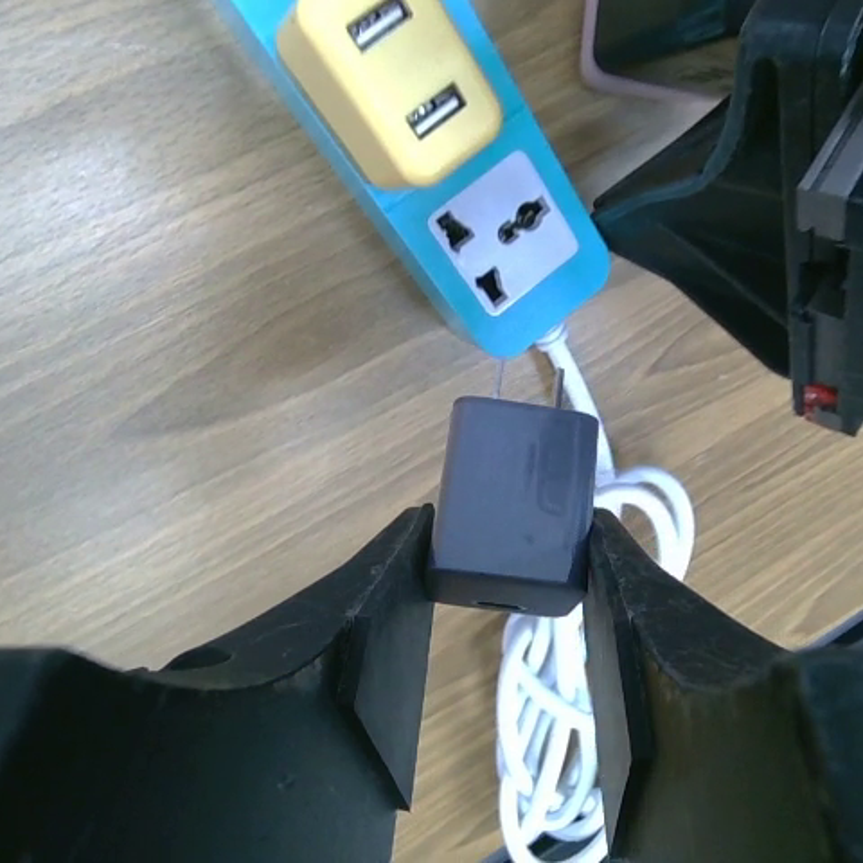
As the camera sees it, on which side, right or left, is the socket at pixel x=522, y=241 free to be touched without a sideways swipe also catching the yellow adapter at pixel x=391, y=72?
right
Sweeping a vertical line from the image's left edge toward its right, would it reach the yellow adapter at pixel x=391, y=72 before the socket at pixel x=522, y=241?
yes
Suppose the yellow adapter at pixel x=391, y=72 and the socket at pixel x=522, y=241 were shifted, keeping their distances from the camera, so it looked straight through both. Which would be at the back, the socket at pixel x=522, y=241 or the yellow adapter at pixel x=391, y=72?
the socket
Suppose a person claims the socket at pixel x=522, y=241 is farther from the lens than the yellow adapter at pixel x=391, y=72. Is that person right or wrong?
right
